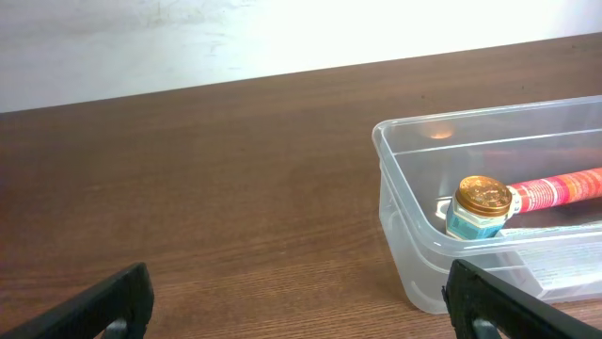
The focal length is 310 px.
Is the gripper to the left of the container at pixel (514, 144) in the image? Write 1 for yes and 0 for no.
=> 1
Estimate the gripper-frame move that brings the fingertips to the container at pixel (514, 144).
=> 195 mm to the right, 28 mm down, 188 mm forward
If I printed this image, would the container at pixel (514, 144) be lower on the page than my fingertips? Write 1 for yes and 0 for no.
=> 0
